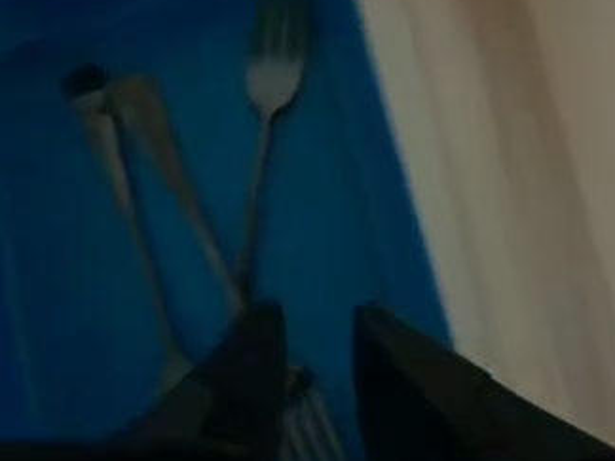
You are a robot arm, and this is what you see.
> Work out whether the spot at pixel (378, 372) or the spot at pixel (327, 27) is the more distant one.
the spot at pixel (327, 27)
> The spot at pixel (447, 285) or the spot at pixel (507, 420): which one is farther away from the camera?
the spot at pixel (447, 285)
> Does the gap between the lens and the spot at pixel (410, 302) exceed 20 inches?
no
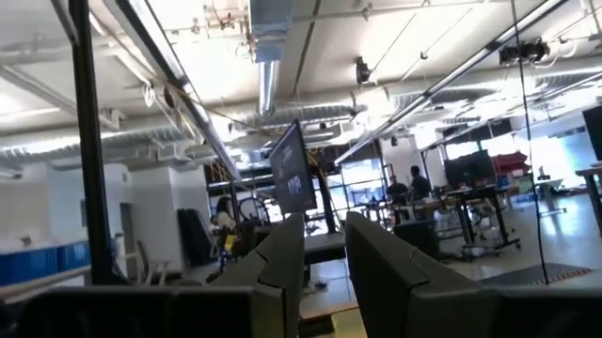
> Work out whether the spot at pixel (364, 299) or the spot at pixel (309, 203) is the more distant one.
the spot at pixel (309, 203)
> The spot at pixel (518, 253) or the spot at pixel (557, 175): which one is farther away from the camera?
the spot at pixel (557, 175)
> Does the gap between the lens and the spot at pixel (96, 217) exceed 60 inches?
no
